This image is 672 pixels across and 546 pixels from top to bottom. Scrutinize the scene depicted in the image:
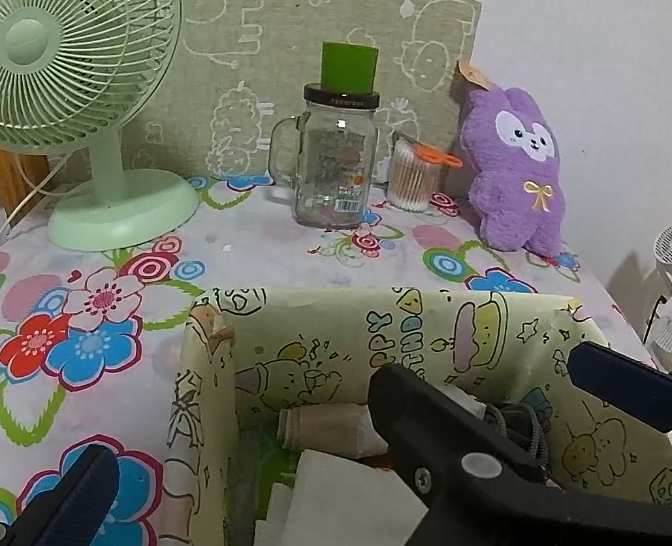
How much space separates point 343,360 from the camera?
0.569 ft

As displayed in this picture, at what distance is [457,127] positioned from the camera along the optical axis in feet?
1.652

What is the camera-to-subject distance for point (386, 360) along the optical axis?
17.9 cm

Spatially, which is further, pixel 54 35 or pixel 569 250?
pixel 569 250

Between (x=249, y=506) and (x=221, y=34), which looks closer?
(x=249, y=506)

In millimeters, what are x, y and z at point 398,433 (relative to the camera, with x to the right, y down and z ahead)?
(13, 32, 77)

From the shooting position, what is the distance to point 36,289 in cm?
27.9

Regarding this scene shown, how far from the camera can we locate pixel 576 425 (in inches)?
6.68

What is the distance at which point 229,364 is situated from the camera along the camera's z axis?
0.160 m

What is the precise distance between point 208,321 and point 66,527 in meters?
0.090

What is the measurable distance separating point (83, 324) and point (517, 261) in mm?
430

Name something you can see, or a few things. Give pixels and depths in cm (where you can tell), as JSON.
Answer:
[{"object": "paper-covered box", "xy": [207, 401]}, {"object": "purple plush bunny", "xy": [517, 172], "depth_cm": 41.5}]

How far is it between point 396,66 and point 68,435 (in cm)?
50.3

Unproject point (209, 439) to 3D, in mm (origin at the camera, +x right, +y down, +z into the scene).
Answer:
(-40, 53, 116)

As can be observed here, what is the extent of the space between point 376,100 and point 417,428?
0.342m

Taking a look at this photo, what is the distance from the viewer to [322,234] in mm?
402

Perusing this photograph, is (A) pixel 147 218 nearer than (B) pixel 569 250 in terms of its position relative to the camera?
Yes

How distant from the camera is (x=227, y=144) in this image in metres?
0.485
